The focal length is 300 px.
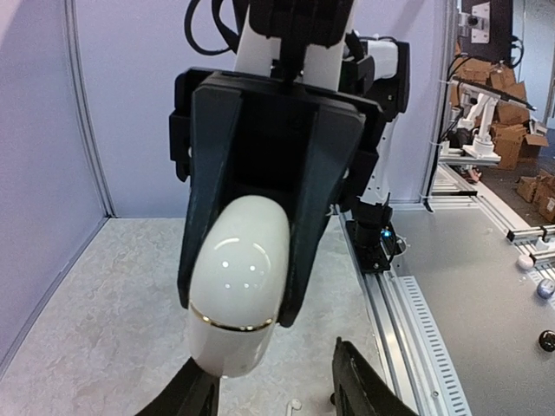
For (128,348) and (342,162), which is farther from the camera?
(128,348)

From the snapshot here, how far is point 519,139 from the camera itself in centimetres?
287.0

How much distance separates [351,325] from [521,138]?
4036 millimetres

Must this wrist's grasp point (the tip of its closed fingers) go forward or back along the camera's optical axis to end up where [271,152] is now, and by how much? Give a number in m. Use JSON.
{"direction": "forward", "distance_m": 0.044}

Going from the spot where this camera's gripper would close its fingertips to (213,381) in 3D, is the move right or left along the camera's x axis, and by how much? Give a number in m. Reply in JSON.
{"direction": "left", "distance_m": 0.022}

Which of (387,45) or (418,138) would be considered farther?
(418,138)

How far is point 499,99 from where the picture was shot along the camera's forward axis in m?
0.60

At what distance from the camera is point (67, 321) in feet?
1.57

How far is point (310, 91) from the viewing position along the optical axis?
126 mm

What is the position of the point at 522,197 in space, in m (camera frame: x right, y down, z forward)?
(2.684, -0.074, 2.424)

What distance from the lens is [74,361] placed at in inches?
15.77

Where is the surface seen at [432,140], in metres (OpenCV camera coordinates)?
(0.458, -0.184, 0.764)

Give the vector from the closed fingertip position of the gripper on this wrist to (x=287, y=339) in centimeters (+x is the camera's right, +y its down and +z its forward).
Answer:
(2.1, 18.2, 38.2)

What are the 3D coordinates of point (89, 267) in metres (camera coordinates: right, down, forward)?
(-0.466, 0.159, 0.631)

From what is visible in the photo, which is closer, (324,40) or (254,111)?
(324,40)

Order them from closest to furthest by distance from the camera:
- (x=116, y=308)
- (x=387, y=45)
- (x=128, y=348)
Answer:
1. (x=387, y=45)
2. (x=128, y=348)
3. (x=116, y=308)

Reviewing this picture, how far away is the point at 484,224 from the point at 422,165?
0.880ft

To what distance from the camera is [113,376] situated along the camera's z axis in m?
0.39

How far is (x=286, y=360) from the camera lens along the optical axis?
43.7 cm

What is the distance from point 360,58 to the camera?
22.8 centimetres

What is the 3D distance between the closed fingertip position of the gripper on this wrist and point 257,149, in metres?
0.09

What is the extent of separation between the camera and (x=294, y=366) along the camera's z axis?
42.7 cm

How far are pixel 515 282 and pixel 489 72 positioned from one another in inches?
150.42

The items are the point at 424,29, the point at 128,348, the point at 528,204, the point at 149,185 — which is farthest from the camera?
the point at 528,204

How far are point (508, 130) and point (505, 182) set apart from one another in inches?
28.68

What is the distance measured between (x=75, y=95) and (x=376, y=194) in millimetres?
846

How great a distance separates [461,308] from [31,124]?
1.04 m
